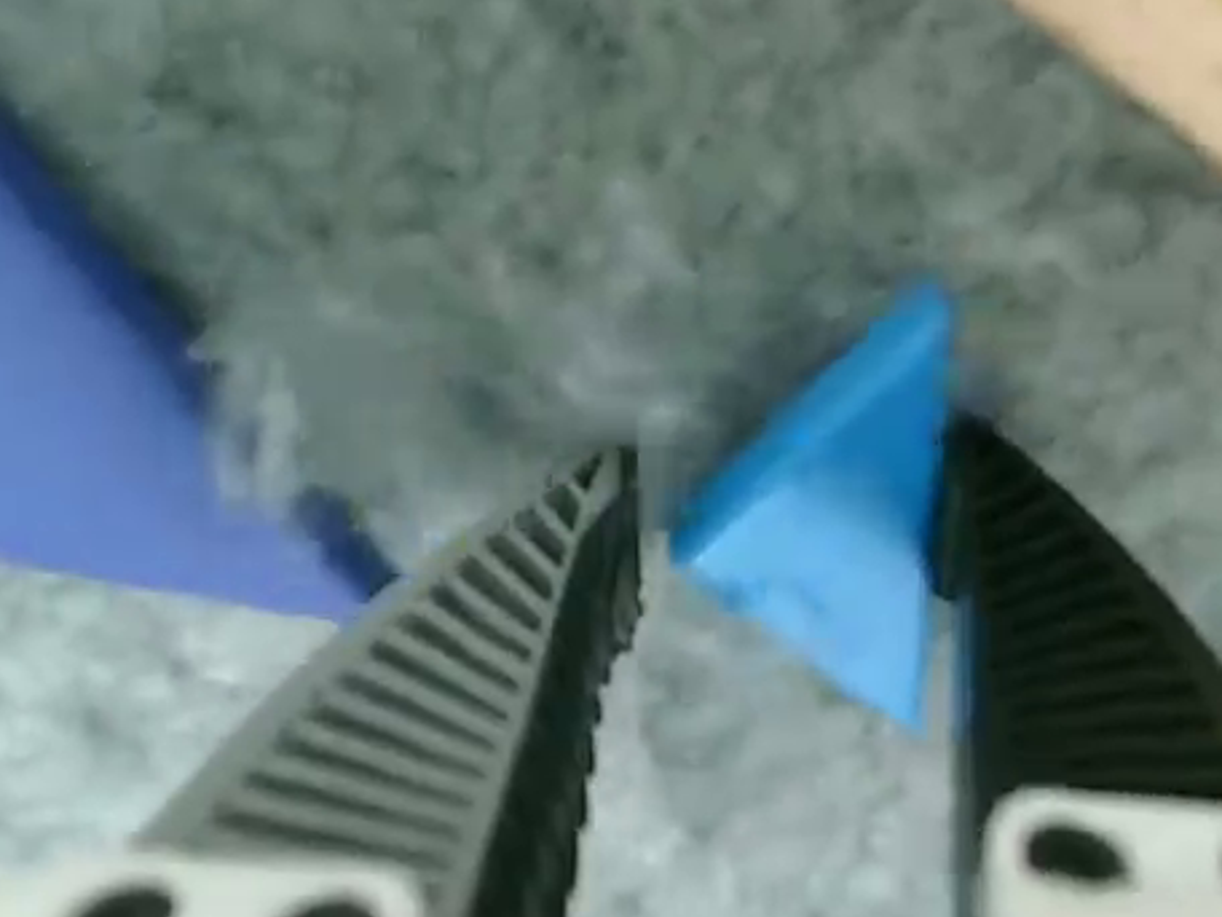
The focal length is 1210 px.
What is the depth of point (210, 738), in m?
0.13
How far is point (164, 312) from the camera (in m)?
0.10
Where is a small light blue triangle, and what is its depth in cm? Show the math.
Location: (834, 518)
Edges: (701, 490), (936, 507)
Apparent size = sqrt((936 - 701)^2 + (507 - 490)^2) = 236 px
True size ≈ 2.2 cm
Distance = focal length * true size / apparent size = 1210 * 2.2 / 236 = 11.3 cm
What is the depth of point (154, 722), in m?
0.13
